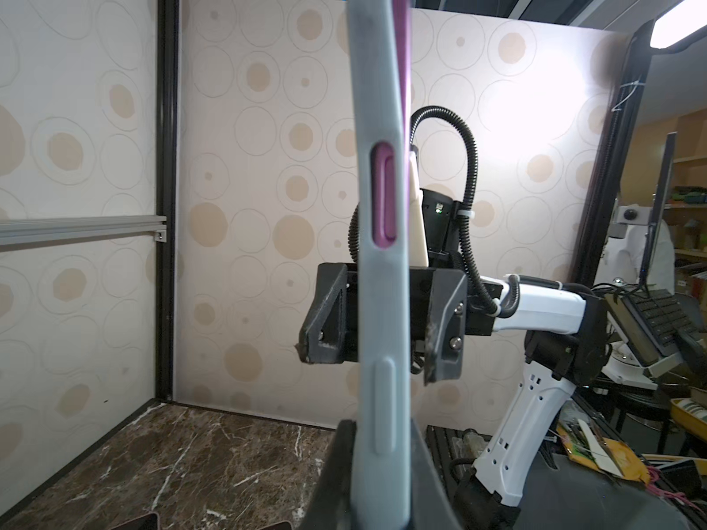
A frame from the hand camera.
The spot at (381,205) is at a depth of 65 millimeters.
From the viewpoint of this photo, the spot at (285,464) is 640 millimeters away.
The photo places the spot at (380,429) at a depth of 61 millimeters.
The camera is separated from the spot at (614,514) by 576 millimeters.
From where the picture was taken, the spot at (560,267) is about 687 millimeters away.
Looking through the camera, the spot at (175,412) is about 759 millimeters away.
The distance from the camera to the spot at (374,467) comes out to 60 millimeters.
